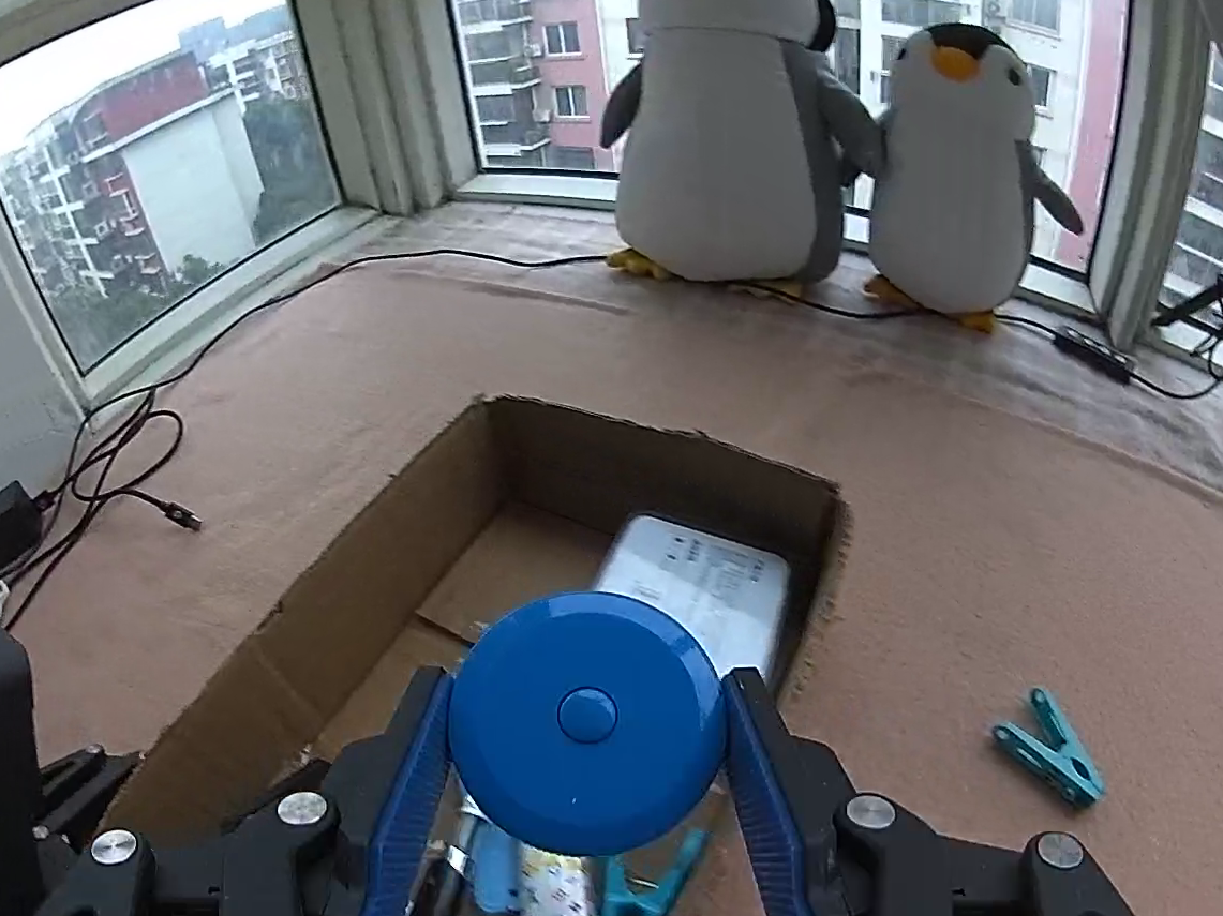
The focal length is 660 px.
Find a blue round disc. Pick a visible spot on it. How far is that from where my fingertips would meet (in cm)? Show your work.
Where the fingertips would meet: at (589, 693), depth ≈ 12.9 cm
Blue round disc: at (583, 708), depth ≈ 10.1 cm
Ahead = object depth − fingertip depth = 10.1 − 12.9 = -2.8 cm
Right of the fingertips ≈ -0.1 cm
Down from the fingertips ≈ -0.5 cm
Distance = √(ahead² + right² + down²) = √((-2.8)² + (-0.1)² + (-0.5)²) = 2.8 cm
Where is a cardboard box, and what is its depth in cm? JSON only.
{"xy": [512, 506], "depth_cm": 32.1}
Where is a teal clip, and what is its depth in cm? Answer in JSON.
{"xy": [1065, 767], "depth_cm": 18.6}
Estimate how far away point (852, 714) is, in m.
0.231
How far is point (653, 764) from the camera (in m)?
0.098
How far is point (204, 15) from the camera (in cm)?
42.1
